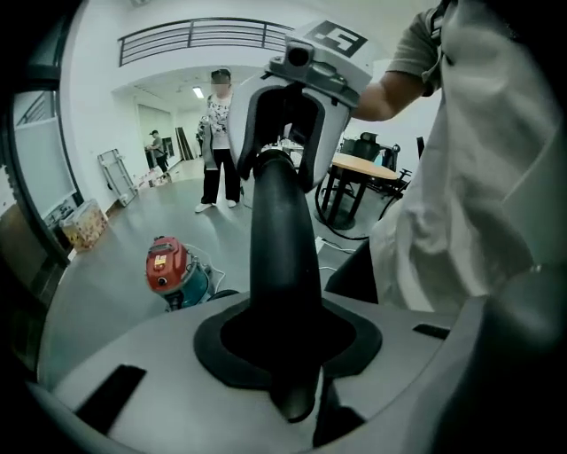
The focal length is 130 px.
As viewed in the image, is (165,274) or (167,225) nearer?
(165,274)

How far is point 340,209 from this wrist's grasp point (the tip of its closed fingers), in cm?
202.2

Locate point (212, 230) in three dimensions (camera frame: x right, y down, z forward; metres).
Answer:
(-0.796, 0.064, 1.402)

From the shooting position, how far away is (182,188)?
2.36 meters

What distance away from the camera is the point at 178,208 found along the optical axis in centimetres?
172.8

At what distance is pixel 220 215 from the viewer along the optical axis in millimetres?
1650

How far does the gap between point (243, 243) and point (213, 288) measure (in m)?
0.52

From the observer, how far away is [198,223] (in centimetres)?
146.6

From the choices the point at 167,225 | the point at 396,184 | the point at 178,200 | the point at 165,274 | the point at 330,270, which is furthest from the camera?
the point at 396,184

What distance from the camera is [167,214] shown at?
5.222 feet

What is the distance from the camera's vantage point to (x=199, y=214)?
1.64 m

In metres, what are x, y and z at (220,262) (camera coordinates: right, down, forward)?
(-0.542, 0.332, 1.068)

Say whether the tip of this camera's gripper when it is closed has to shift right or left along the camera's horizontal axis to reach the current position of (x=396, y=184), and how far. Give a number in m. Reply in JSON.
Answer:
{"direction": "right", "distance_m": 2.555}

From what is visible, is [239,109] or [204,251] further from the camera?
[204,251]

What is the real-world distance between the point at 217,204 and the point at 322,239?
154.1 cm

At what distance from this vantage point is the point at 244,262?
3.616 feet

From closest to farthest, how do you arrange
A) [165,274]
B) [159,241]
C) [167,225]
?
[165,274], [159,241], [167,225]

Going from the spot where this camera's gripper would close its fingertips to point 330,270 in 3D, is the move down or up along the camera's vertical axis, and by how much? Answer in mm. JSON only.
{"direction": "down", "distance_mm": 337}

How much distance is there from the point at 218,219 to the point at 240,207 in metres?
0.36

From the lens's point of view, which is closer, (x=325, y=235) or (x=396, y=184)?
(x=325, y=235)

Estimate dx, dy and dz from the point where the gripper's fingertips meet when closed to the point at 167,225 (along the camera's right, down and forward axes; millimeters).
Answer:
(-1472, -37, 1287)

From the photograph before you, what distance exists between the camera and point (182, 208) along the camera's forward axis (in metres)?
1.73

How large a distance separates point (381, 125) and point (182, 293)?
469.3 cm

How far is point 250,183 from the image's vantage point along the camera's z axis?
259.6cm

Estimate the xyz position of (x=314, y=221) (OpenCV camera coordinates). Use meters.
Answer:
(0.382, -0.039, 1.636)

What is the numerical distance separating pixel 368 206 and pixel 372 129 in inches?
99.29

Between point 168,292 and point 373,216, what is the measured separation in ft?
7.92
